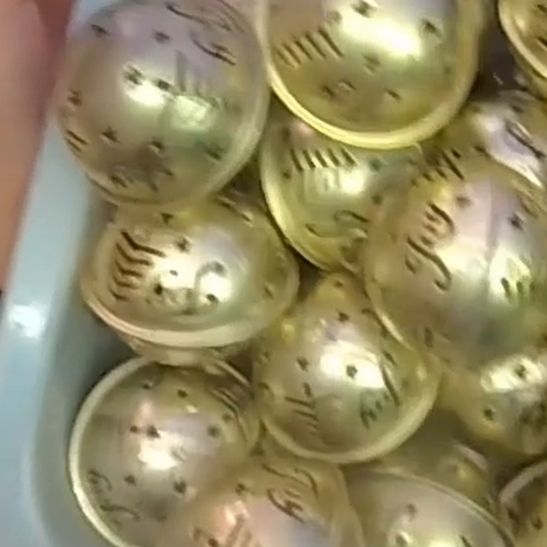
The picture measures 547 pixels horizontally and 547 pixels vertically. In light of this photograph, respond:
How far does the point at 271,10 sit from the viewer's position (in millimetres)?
218

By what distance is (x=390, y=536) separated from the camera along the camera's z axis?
0.779ft

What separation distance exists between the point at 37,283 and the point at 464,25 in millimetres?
150

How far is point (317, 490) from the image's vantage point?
8.71 inches

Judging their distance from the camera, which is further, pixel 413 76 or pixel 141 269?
pixel 141 269

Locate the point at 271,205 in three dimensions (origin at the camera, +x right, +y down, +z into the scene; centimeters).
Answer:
(0.0, -2.0, 25.2)

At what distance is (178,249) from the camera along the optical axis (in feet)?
0.756

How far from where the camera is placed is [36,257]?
24.7 cm

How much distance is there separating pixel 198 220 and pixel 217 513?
7.9 cm

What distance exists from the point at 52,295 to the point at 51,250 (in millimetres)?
13

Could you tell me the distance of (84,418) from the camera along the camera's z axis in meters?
0.271

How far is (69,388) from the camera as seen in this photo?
264 mm

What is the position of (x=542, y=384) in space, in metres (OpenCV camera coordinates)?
(0.080, 0.033, 0.250)

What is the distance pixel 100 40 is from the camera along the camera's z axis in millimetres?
213

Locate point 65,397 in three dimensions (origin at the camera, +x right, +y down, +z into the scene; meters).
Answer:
(-0.062, 0.037, 0.263)

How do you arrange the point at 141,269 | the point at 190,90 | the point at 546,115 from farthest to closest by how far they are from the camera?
the point at 546,115, the point at 141,269, the point at 190,90

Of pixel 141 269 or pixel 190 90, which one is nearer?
pixel 190 90

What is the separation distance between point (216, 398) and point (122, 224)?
63mm

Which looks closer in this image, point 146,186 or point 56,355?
point 146,186

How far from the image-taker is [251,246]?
0.240 m

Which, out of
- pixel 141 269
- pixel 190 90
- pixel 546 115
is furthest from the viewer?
pixel 546 115

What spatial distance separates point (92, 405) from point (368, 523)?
93 mm

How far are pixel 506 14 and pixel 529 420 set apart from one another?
0.122 metres
